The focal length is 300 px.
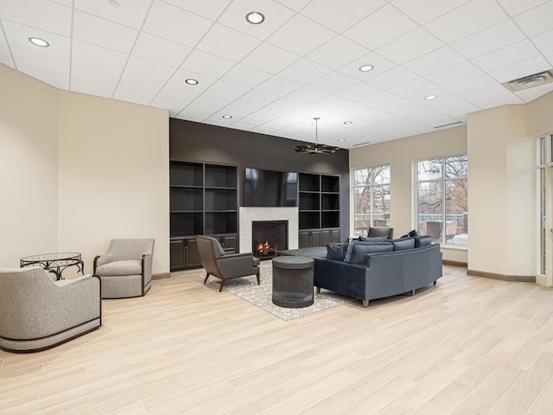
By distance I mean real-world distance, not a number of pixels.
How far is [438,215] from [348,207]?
277 centimetres

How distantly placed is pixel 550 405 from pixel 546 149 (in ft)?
16.8

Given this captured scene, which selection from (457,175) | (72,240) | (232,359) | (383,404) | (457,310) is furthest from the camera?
(457,175)

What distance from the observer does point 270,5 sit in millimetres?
2902

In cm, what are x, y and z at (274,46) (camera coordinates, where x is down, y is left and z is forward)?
(-196, 3, 363)

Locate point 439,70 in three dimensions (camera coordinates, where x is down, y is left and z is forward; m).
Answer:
(-1.97, -2.34, 4.30)

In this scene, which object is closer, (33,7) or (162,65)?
(33,7)

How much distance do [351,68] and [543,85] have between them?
10.7 ft

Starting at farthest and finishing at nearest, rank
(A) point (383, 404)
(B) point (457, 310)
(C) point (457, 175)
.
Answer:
(C) point (457, 175), (B) point (457, 310), (A) point (383, 404)

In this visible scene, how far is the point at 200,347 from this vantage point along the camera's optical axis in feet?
9.98

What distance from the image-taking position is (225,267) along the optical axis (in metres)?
4.97

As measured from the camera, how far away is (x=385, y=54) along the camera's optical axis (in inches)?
152

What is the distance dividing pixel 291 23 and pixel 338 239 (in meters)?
6.99

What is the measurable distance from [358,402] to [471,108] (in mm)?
5977

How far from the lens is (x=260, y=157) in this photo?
787 cm

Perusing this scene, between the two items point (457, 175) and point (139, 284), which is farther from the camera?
point (457, 175)

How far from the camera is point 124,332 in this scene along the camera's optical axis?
11.1ft

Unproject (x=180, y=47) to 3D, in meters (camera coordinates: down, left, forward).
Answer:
(-1.97, 1.18, 3.66)

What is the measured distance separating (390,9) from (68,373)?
4.49 metres

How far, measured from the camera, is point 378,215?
361 inches

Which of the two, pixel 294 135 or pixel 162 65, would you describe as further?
pixel 294 135

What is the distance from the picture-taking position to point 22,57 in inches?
153

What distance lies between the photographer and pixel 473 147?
6176 mm
